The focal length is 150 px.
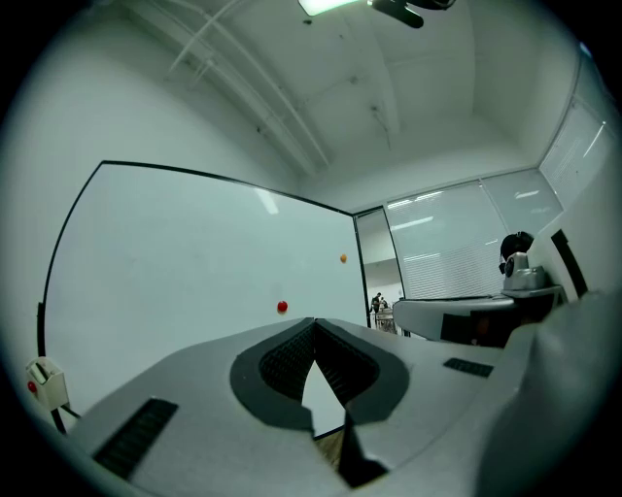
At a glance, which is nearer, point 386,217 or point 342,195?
point 386,217

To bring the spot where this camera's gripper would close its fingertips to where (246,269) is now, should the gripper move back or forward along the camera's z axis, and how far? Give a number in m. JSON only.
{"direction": "forward", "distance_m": 0.279}

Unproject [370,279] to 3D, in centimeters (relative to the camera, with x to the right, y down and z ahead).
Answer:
(79.3, 44.1, 191.5)

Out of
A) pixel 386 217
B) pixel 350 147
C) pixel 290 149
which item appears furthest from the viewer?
pixel 350 147

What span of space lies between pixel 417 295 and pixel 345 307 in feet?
4.330

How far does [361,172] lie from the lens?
2044mm

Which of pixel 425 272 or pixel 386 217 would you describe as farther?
pixel 386 217

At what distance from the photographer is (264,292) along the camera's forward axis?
1.283ft

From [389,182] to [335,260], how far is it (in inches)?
71.44

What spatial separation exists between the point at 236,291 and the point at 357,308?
42.4 cm

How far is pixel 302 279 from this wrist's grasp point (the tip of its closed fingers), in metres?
0.359

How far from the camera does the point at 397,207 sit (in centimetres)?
163.7

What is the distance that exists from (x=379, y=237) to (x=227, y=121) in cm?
234.7

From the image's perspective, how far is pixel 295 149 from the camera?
6.414ft

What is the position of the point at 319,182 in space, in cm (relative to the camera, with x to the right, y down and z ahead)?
(10.7, -110.4, 239.4)

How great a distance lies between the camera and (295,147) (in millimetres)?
1904

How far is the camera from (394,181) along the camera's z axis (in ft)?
5.760

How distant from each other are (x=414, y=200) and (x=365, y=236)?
791 millimetres

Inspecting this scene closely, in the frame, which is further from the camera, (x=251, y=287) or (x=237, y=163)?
(x=237, y=163)

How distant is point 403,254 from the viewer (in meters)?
1.488

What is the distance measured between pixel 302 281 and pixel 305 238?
15.8 cm

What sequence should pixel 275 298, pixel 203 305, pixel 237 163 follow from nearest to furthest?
pixel 203 305 < pixel 275 298 < pixel 237 163

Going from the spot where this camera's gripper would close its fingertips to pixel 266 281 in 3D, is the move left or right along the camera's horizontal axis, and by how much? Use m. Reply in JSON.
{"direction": "left", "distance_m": 0.141}

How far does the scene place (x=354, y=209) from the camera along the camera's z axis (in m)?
1.907

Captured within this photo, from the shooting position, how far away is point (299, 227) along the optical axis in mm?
528

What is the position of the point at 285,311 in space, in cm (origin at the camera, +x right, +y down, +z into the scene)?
(-8.0, 18.5, 39.9)

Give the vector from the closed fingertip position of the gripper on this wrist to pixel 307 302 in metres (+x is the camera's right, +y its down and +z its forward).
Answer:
(-0.025, 0.120, 0.332)
